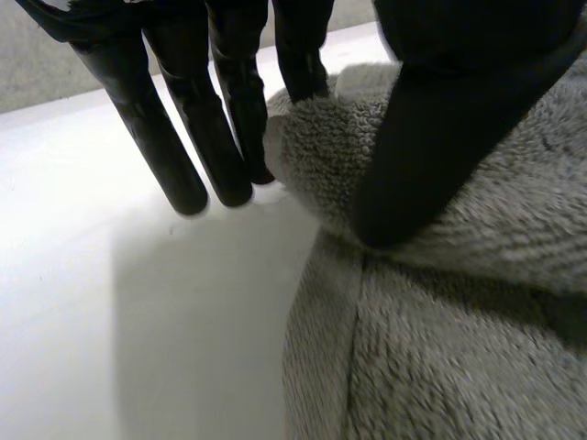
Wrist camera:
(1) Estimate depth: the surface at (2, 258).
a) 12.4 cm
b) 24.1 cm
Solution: b
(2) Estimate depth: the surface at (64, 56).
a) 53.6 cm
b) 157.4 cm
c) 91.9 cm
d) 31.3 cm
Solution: a
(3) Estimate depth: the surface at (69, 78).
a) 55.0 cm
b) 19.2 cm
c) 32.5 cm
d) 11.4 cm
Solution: a
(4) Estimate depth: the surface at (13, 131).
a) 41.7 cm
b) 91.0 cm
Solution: a
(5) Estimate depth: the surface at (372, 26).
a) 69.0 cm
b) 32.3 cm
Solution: a
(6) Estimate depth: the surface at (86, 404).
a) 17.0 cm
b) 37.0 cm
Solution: a
